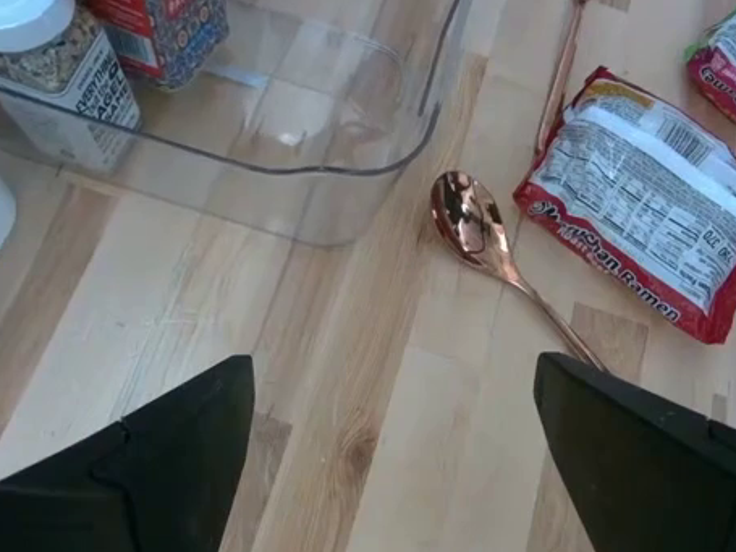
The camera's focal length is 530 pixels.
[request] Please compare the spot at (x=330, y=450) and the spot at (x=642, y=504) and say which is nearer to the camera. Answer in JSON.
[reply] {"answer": "spot at (x=642, y=504)"}
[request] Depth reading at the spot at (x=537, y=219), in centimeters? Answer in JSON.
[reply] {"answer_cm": 31.6}
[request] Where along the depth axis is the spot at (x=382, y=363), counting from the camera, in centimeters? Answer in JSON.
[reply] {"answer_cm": 28.1}
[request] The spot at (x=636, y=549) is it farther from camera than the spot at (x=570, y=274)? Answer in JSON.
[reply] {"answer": false}
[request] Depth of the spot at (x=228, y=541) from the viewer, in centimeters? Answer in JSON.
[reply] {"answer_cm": 24.5}
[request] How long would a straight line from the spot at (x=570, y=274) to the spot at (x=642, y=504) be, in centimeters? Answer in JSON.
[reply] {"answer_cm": 25.2}
